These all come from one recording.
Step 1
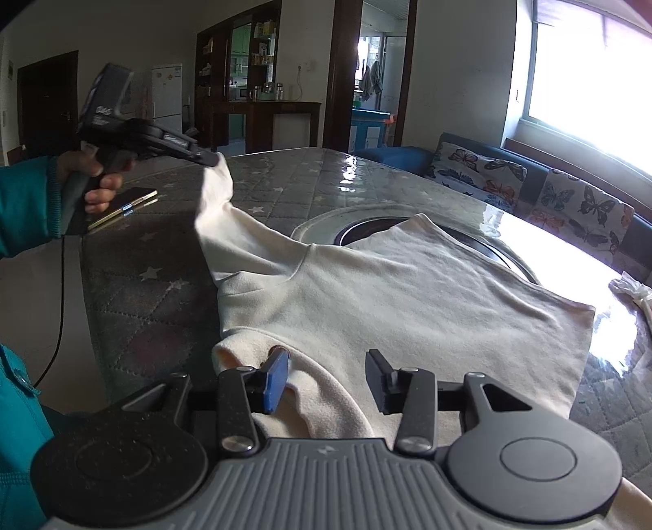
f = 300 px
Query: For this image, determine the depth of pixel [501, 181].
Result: approximately 149.4 cm
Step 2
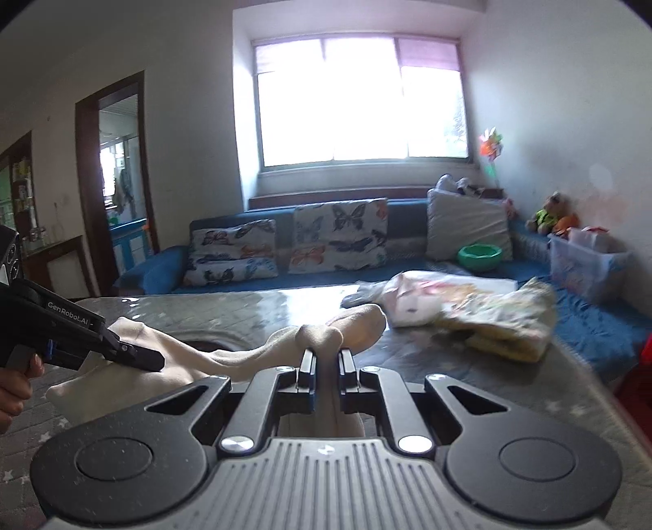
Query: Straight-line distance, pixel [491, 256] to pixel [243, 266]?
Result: approximately 143.5 cm
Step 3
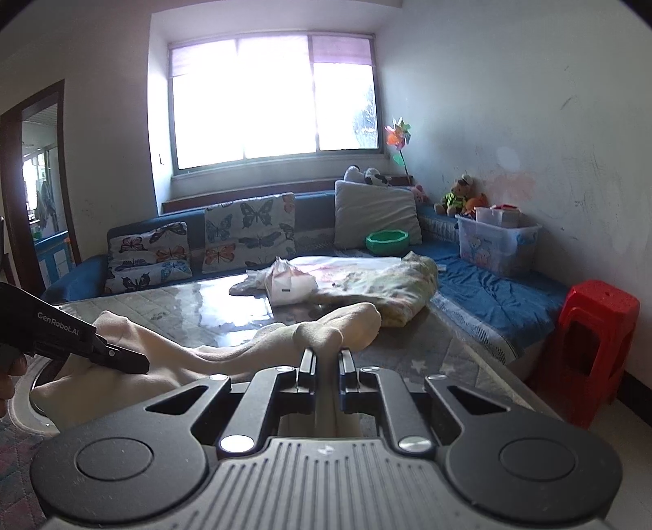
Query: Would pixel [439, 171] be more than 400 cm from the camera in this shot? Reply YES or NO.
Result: NO
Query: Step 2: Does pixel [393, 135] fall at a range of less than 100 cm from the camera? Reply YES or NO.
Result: NO
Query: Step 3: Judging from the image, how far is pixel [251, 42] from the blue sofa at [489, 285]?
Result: approximately 288.5 cm
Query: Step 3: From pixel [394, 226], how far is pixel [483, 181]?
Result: approximately 66.4 cm
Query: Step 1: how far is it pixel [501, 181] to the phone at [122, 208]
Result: approximately 181.1 cm
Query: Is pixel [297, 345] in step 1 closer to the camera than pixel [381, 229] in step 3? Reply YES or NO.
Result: YES
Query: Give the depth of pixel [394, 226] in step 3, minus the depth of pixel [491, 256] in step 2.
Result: 48.3 cm
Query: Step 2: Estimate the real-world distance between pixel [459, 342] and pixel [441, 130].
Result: approximately 276.0 cm
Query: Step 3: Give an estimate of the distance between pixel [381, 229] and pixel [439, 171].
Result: approximately 69.1 cm
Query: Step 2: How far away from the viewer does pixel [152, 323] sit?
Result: approximately 56.9 cm
